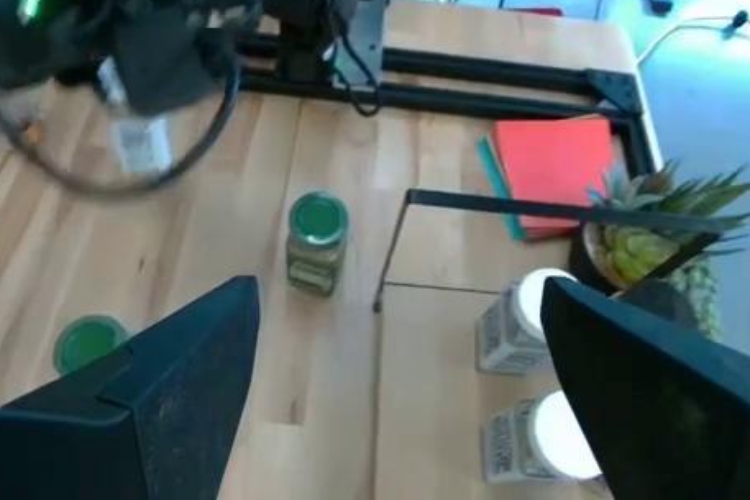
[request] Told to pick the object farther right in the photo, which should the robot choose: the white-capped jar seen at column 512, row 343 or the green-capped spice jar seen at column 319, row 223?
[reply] the white-capped jar
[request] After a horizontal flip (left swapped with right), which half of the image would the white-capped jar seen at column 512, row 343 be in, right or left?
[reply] left
